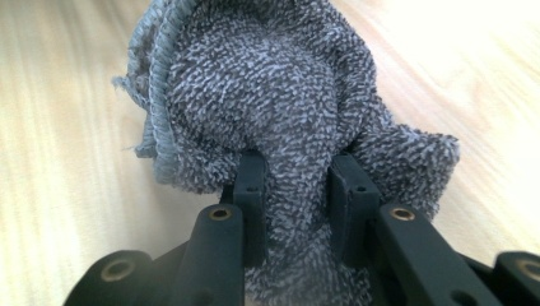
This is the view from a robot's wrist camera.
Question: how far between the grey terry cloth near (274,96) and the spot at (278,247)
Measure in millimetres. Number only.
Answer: 42

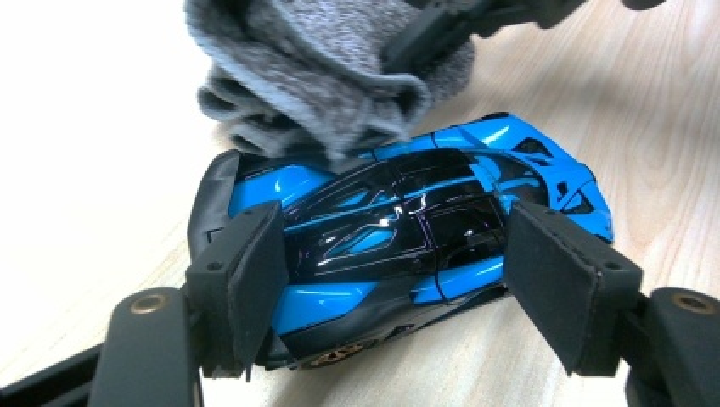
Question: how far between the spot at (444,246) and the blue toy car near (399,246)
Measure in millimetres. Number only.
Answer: 18

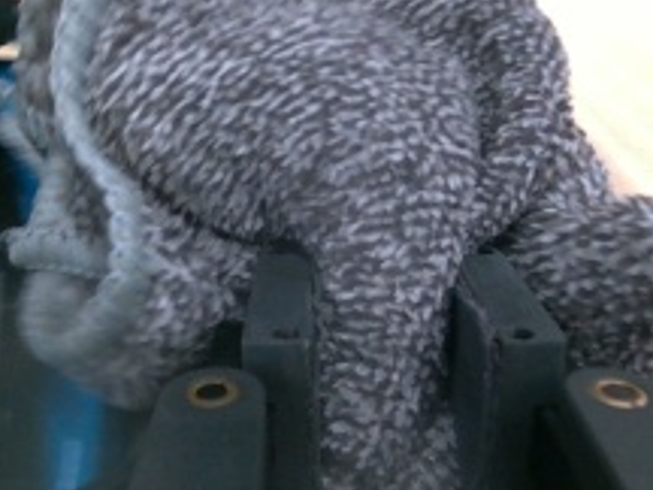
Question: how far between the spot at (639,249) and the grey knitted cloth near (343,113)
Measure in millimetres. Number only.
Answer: 38

